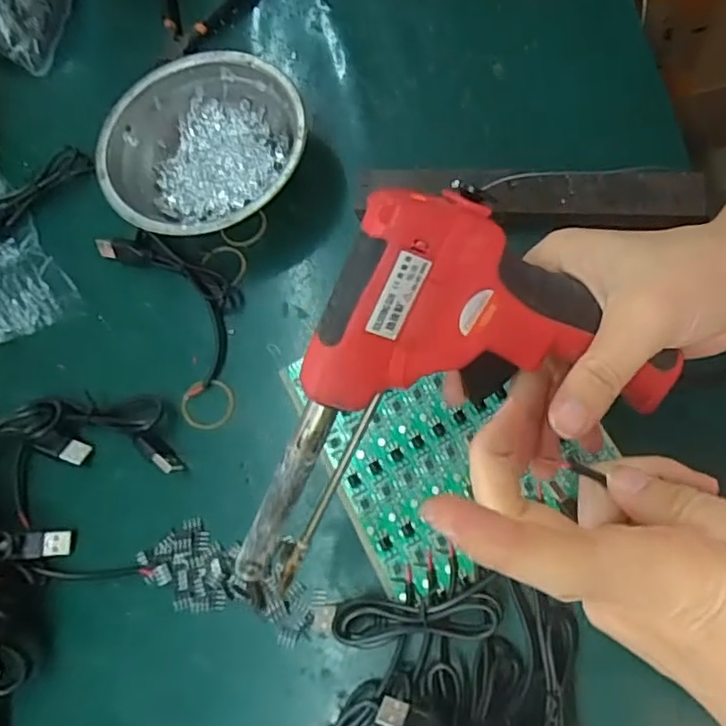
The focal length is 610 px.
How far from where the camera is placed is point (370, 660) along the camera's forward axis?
0.326m

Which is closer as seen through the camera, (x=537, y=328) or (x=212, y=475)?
(x=537, y=328)

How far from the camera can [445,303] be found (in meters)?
0.221

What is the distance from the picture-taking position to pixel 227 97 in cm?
41.2

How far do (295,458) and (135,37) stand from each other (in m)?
0.450

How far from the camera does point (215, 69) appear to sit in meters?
0.397

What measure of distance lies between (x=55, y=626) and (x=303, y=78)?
14.10 inches

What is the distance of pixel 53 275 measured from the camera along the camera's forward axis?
39.4 cm

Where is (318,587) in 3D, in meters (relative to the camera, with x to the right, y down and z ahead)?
(-0.021, 0.116, 0.341)

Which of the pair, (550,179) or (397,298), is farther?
(550,179)

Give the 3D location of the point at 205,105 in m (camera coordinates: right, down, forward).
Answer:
(-0.103, -0.174, 0.415)

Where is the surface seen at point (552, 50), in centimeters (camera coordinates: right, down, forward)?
(12.7, -21.1, 37.9)

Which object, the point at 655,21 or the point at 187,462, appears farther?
the point at 655,21

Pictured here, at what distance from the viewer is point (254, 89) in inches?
15.73

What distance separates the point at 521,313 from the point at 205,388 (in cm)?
21.8

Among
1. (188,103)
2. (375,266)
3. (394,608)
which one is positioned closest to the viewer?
(375,266)

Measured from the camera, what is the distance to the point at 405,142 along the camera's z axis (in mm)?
386

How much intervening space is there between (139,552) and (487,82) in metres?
0.351

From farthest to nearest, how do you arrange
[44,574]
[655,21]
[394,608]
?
[655,21] > [44,574] > [394,608]

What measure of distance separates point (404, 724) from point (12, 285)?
32.4 cm

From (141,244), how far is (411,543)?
0.245 metres

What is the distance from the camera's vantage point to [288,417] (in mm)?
363

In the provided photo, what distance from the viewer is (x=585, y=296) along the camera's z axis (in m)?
0.233
